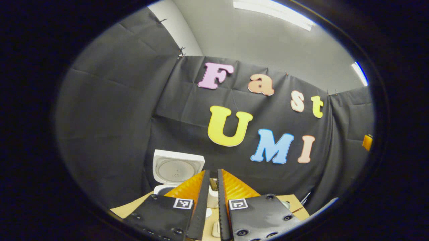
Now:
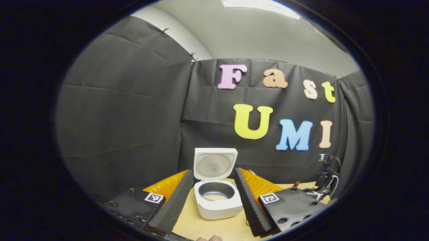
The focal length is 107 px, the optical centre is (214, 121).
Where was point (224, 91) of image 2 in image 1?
[204, 90]
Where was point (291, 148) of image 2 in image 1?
[267, 160]
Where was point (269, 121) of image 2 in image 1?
[247, 128]
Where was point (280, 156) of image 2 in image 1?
[254, 167]
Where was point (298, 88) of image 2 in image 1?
[285, 98]
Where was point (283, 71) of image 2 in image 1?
[272, 78]
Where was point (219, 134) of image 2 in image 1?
[191, 135]
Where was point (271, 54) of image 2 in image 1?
[264, 62]
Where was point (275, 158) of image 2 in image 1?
[248, 169]
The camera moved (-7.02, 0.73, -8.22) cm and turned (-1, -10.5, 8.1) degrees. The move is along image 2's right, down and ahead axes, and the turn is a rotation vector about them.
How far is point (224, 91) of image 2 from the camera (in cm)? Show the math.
Same point in image 1: (204, 90)
Lens distortion: too large to triangulate
Estimated depth ≈ 107.3 cm
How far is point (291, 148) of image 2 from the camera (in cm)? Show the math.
Same point in image 1: (267, 160)
Lens distortion: too large to triangulate
Estimated depth ≈ 80.4 cm
